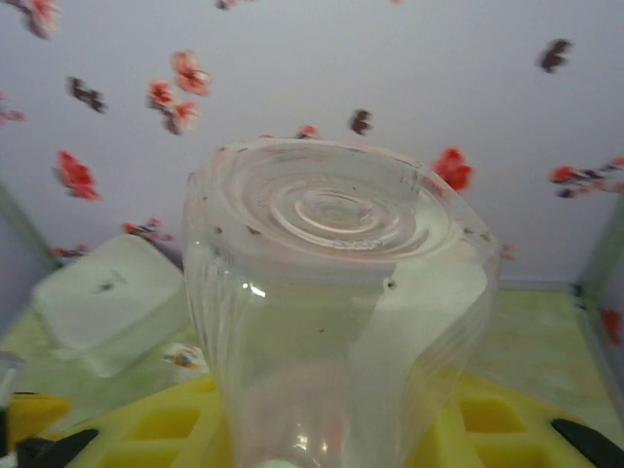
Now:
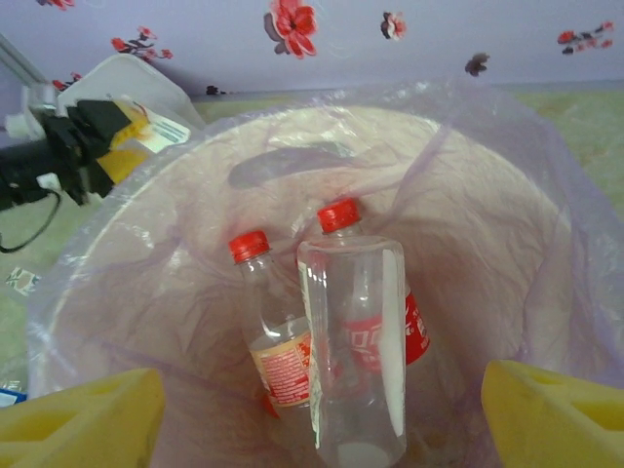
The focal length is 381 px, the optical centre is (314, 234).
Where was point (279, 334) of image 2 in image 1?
out of view
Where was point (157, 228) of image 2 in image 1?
hidden
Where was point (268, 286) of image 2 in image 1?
out of view
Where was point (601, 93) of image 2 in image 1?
[511, 291]
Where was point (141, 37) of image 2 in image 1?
[149, 224]
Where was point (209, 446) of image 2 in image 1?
out of view
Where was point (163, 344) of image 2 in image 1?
out of view
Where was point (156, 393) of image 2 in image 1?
out of view
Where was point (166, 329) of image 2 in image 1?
out of view
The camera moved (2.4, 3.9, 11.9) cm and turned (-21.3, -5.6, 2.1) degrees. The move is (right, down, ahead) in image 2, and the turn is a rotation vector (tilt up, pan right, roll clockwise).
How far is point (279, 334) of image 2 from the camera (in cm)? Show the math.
In image 1: out of view, so can't triangulate
Depth by eye ~ 28.0 cm
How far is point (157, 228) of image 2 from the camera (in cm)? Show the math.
In image 1: hidden, so can't triangulate
Depth by eye ~ 24.9 cm
